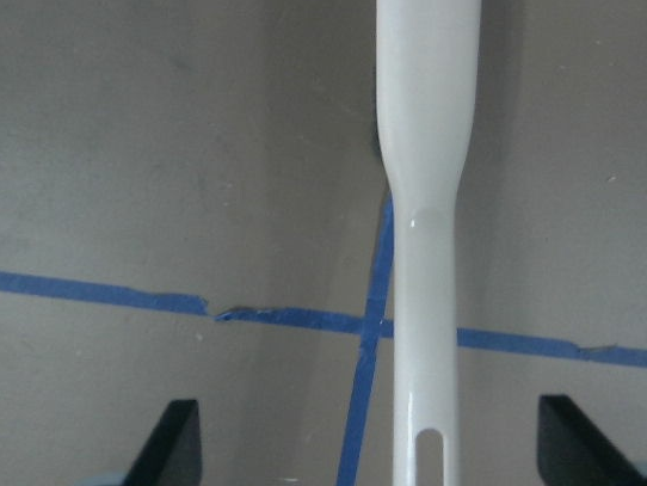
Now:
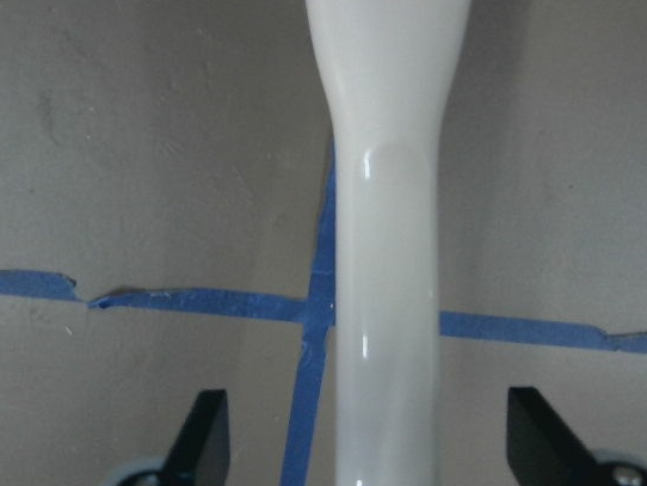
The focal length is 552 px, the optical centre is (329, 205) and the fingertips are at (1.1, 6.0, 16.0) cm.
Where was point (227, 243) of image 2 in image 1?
[311, 276]
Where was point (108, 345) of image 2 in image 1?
[225, 348]
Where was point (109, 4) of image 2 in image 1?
[246, 120]
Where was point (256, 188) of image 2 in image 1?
[332, 238]
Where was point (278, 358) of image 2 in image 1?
[343, 361]
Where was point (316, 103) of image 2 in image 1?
[374, 182]
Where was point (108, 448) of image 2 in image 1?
[218, 425]
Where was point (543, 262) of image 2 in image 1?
[530, 292]
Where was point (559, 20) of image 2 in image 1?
[532, 129]
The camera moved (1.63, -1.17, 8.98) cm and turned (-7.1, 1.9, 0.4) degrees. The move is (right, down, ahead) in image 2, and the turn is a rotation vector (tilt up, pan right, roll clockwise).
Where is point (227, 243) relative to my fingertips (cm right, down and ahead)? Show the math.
Same point in image 1: (311, 276)
Lens distortion: small
With the camera's turn undone = (311, 276) rotated by (7.1, -1.9, -0.4) degrees = (293, 207)
Shift in x = 293 - 227 = 66 px
Pixels from centre = 293 - 329 = -36 px
Depth = (focal length * move right - pixels from centre * move ahead) / shift = (552 * 1.63 - (-36) * 8.98) / 66 = (899.76 - (-323.28)) / 66 = 1223.04 / 66 = 18.5 cm
Right of the camera = (x - centre x) * depth / focal length = (227 - 329) * 18.5 / 552 = -3.4 cm
Down from the camera = (y - centre y) * depth / focal length = (243 - 205) * 18.5 / 552 = 1.3 cm
Offset = (right, down, depth) - fingertips = (-3.4, 1.3, 18.5) - (1.1, 6.0, 16.0) = (-4.5, -4.7, 2.5) cm
Would closing now pinch that exact spot? no
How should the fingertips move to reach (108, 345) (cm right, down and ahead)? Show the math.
Same point in image 1: (225, 348)
Lens distortion: small
With the camera's turn undone = (225, 348) rotated by (7.1, -1.9, -0.4) degrees = (209, 278)
Shift in x = 209 - 108 = 101 px
Pixels from centre = 209 - 329 = -120 px
Depth = (focal length * move right - pixels from centre * move ahead) / shift = (552 * 1.63 - (-120) * 8.98) / 101 = (899.76 - (-1077.6)) / 101 = 1977.36 / 101 = 19.6 cm
Right of the camera = (x - centre x) * depth / focal length = (108 - 329) * 19.6 / 552 = -7.8 cm
Down from the camera = (y - centre y) * depth / focal length = (345 - 205) * 19.6 / 552 = 5.0 cm
Offset = (right, down, depth) - fingertips = (-7.8, 5.0, 19.6) - (1.1, 6.0, 16.0) = (-8.9, -1.0, 3.6) cm
Would closing now pinch that exact spot? no
